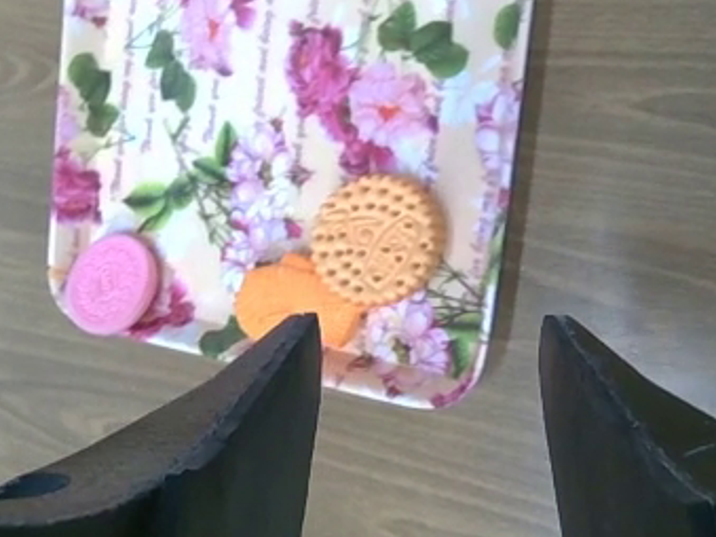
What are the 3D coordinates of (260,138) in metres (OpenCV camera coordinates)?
(-0.038, -0.052, 0.332)

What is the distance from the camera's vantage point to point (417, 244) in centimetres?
28.5

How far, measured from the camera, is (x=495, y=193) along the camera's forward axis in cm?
27.9

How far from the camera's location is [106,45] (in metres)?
0.374

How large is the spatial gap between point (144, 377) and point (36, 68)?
15.6cm

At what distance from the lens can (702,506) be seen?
0.068m

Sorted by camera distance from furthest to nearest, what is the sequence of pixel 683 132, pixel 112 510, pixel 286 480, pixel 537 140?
pixel 537 140, pixel 683 132, pixel 286 480, pixel 112 510

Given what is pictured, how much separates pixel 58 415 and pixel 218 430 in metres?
0.340

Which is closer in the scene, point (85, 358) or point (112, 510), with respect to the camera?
point (112, 510)

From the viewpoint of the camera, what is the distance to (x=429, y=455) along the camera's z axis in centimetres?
30.7

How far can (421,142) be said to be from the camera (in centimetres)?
29.7

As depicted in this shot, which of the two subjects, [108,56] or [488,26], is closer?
[488,26]

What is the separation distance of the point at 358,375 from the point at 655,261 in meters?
0.114

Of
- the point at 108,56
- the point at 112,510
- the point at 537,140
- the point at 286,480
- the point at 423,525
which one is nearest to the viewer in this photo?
the point at 112,510

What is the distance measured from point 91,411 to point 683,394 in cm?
26.8

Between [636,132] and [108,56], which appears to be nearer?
[636,132]

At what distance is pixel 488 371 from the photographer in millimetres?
293

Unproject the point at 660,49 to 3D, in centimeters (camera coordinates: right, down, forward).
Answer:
(9.7, -7.0, 25.6)

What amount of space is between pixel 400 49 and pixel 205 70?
0.296ft

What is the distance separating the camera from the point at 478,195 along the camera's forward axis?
0.287 m

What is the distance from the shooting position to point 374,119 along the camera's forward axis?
306mm

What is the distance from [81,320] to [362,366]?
0.131 meters

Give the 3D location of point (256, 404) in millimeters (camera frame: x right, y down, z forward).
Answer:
(-13, 17, 106)
